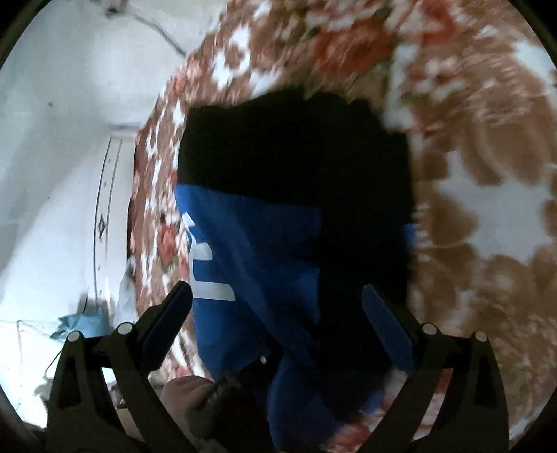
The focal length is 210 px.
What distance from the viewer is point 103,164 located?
3.067 feet

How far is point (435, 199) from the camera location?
0.508ft

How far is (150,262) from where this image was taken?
712 millimetres

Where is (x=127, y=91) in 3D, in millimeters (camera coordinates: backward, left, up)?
(-677, 719, 639)

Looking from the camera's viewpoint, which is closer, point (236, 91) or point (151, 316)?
point (151, 316)

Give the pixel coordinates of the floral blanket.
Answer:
(487, 174)

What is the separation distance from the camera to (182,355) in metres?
0.47

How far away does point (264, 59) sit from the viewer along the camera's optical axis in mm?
329

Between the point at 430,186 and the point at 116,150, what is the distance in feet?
4.78

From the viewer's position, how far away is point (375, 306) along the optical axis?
94 millimetres

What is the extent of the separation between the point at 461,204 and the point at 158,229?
765 millimetres

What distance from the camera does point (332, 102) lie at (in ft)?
0.73

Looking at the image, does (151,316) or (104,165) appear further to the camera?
(104,165)

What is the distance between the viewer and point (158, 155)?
73.4cm

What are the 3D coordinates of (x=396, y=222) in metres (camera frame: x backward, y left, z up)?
(-0.175, -0.108, 0.003)

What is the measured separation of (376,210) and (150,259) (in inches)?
31.45

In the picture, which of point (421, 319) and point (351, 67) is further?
point (351, 67)

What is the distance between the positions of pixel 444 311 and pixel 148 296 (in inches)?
35.98
